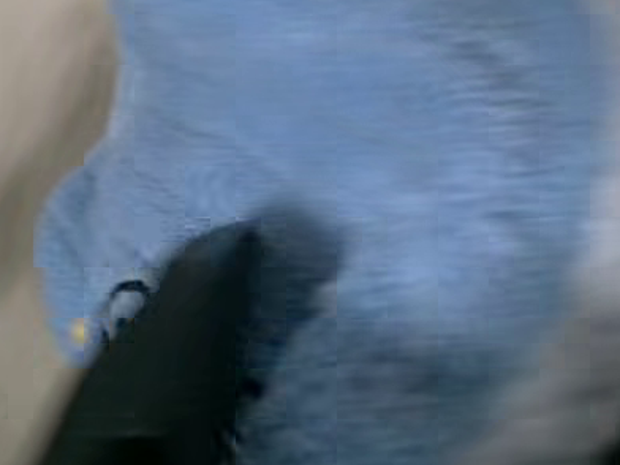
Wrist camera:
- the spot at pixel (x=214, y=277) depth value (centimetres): 7.6
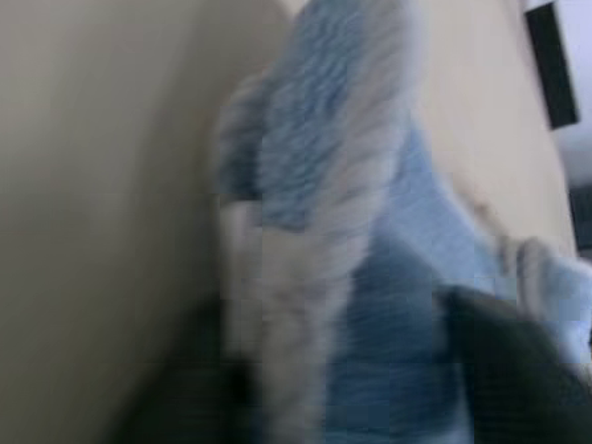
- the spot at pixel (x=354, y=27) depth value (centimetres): 9.2
